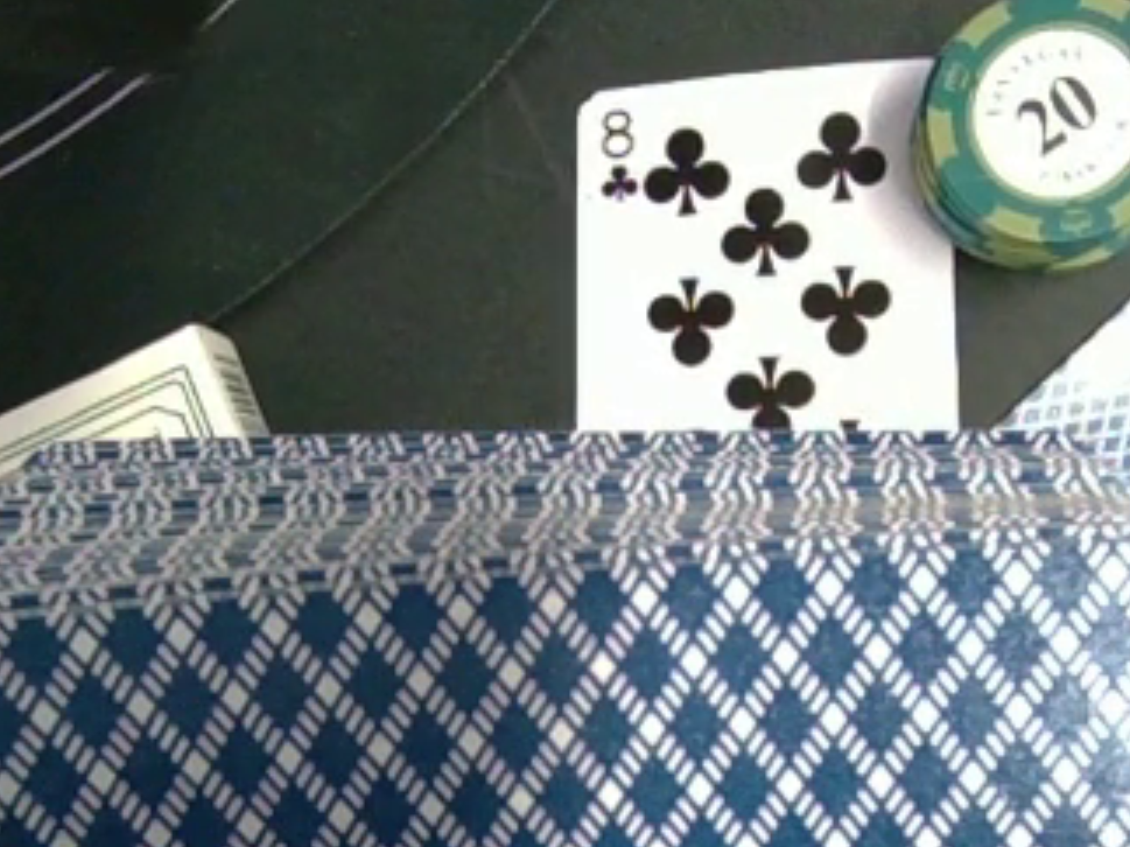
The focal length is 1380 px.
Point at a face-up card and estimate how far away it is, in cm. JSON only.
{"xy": [764, 253], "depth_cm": 24.1}
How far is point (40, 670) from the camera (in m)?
0.061
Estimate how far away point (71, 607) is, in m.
0.061
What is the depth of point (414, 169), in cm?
25.0
